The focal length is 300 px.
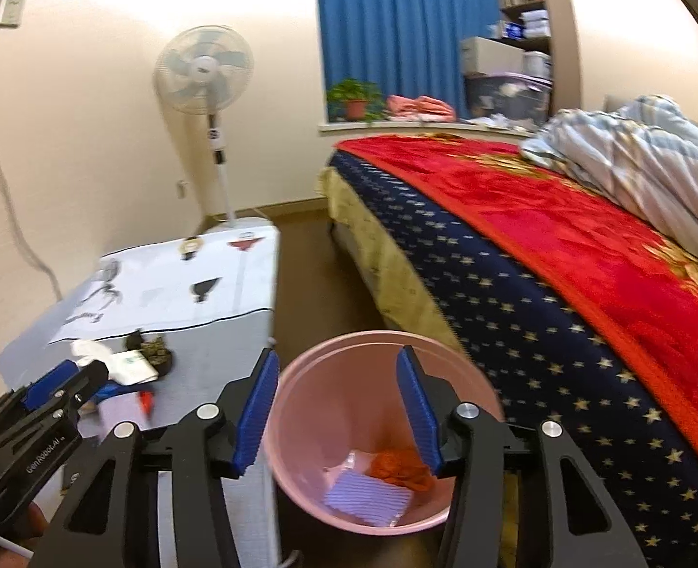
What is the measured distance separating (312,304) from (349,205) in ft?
1.233

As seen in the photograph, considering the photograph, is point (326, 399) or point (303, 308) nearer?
point (326, 399)

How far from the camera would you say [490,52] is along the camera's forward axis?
1.592 m

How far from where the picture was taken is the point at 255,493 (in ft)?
0.637

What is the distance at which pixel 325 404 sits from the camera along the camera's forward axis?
1.250 ft

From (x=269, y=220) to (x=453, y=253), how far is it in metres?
1.499

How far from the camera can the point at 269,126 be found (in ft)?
4.585

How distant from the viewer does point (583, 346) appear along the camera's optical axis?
0.573 feet

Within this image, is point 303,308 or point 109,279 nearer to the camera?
point 109,279

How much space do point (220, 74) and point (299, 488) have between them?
142.6cm

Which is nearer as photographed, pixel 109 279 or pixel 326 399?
pixel 326 399

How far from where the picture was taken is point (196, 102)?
1.036 m

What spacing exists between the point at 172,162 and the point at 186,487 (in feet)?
4.831

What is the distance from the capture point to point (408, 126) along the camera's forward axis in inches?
61.59

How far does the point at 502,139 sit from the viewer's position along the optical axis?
5.563 ft

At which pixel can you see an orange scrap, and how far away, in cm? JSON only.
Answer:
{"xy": [400, 467], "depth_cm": 41.1}

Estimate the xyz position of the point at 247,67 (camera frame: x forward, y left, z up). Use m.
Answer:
(1.010, 0.439, 0.967)

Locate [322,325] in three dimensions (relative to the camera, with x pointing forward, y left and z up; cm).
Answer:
(94.4, 8.5, -13.4)
